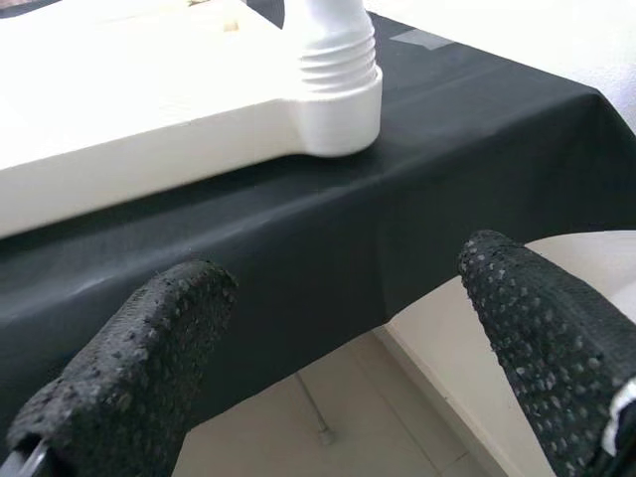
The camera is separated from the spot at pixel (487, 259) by 3.5 inches.
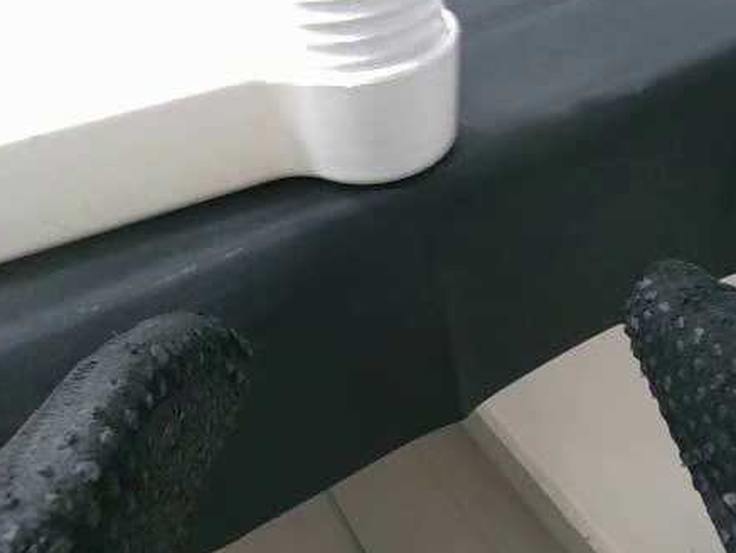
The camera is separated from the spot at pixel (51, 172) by 8.2 inches.
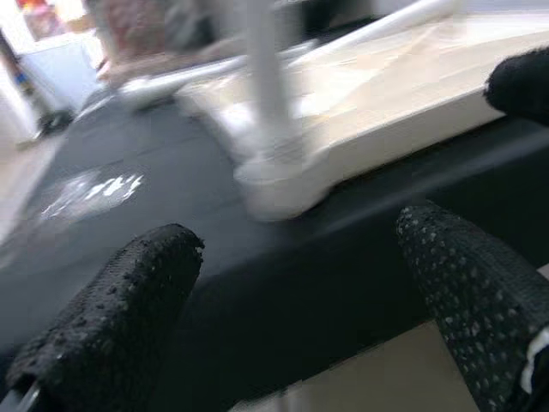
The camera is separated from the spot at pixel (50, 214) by 13.8 inches.
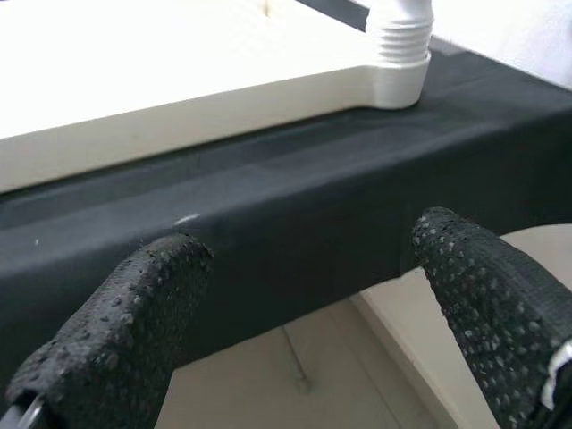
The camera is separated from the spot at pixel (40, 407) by 2.0 inches.
